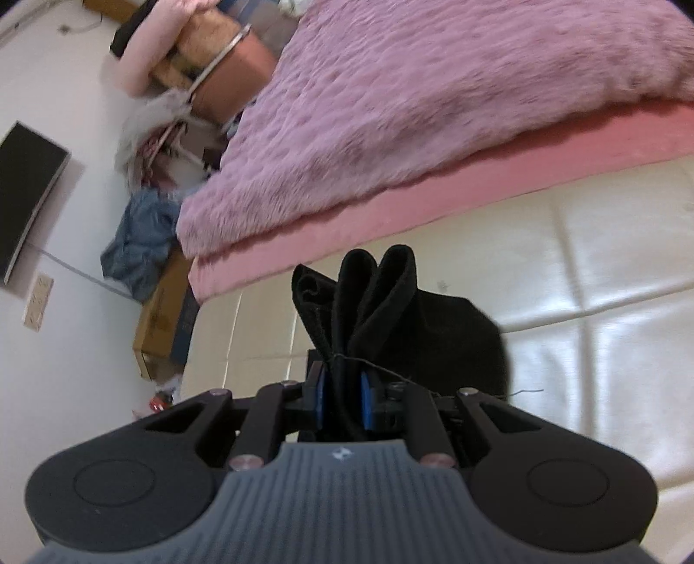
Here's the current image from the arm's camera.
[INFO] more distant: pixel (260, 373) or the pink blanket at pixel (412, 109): pixel (260, 373)
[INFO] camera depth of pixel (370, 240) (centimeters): 48.8
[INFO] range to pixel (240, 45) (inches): 54.5
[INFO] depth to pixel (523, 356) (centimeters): 27.7
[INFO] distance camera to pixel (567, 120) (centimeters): 28.9
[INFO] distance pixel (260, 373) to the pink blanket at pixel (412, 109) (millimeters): 473
